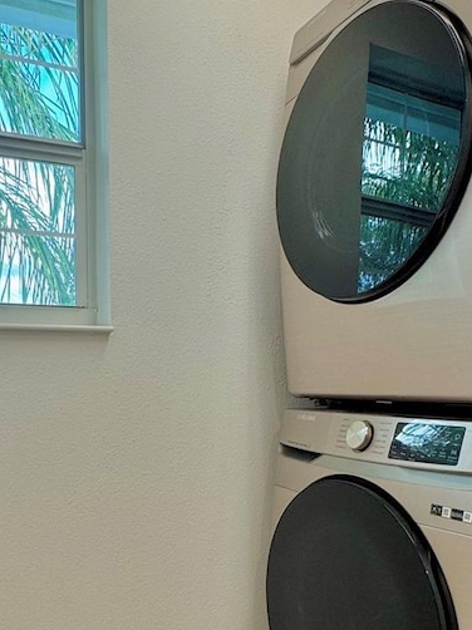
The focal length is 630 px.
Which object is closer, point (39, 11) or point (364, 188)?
point (364, 188)

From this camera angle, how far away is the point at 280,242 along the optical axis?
5.50 ft

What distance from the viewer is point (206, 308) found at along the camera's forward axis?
1.70 m

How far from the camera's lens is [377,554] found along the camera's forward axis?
1244mm

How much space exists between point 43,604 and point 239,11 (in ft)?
5.31

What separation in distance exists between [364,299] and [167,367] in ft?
1.76

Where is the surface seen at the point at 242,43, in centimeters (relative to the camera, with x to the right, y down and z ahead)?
(1, -72, 181)

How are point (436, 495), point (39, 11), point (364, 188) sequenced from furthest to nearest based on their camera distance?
point (39, 11), point (364, 188), point (436, 495)

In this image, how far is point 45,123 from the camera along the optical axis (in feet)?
5.50

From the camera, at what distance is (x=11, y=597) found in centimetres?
138

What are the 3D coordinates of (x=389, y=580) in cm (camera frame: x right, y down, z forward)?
(30, 52, 120)

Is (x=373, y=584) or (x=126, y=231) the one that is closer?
(x=373, y=584)

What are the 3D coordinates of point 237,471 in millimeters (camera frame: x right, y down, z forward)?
(5, 432, 1698)

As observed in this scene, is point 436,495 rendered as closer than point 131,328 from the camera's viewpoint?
Yes

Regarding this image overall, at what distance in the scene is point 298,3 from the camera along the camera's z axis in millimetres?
1914

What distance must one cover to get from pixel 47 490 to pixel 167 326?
51 centimetres

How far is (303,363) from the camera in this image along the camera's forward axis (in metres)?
1.59

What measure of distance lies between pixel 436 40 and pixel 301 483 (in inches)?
37.6

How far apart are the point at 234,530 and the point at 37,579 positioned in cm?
54

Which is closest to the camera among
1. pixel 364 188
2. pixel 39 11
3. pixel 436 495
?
pixel 436 495

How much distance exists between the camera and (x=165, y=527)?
1582mm

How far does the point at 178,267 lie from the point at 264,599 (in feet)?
3.11

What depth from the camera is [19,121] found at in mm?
1647
